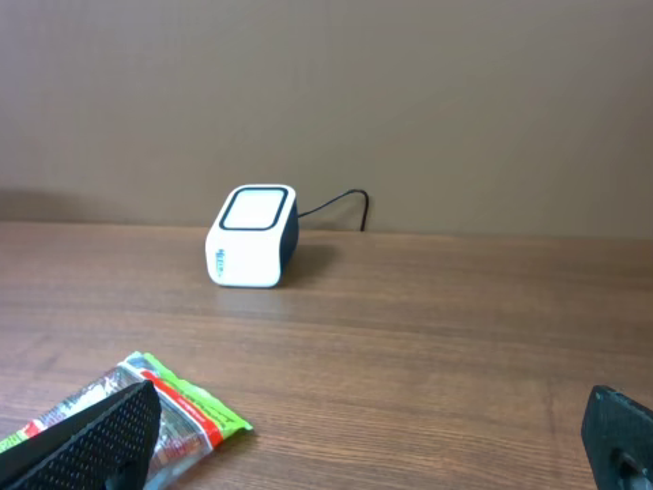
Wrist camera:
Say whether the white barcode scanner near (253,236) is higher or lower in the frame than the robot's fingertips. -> higher
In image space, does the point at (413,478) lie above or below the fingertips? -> below
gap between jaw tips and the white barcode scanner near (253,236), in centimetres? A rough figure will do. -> 43
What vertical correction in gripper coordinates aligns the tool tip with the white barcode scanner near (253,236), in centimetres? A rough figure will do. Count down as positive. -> 13
